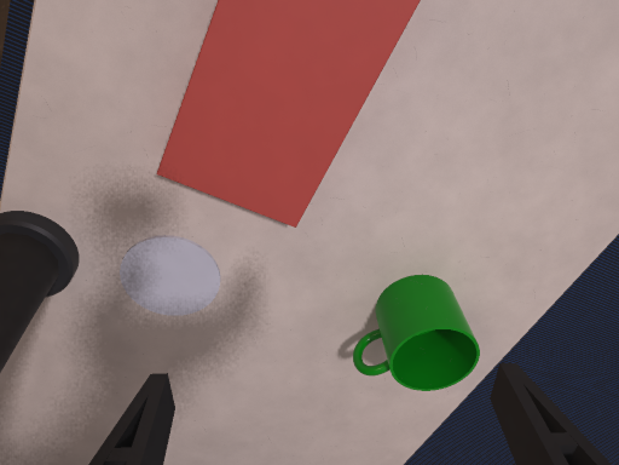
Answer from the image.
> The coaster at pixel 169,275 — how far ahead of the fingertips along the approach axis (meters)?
0.311 m.
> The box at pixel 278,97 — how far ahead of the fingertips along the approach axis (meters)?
0.284 m.
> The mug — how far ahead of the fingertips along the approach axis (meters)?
0.292 m.
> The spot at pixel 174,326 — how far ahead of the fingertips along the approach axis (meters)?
0.315 m.
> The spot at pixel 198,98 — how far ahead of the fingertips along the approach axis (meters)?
0.282 m.
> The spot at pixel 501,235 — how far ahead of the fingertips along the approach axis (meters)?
0.321 m.
